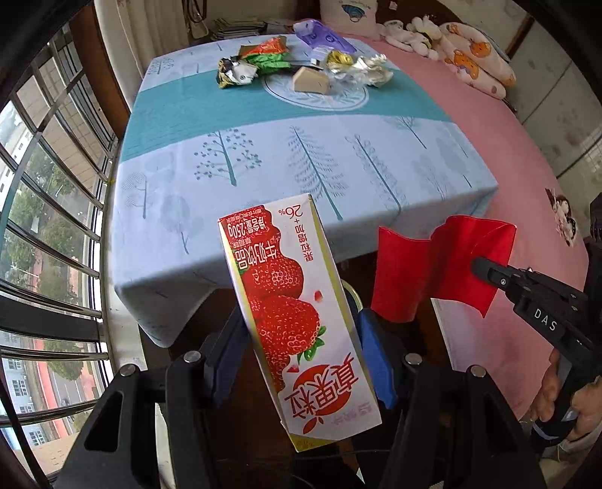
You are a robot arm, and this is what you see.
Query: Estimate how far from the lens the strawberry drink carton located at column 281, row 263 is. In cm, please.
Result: 10.9 cm
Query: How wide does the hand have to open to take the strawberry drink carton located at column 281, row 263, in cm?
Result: 4.8 cm
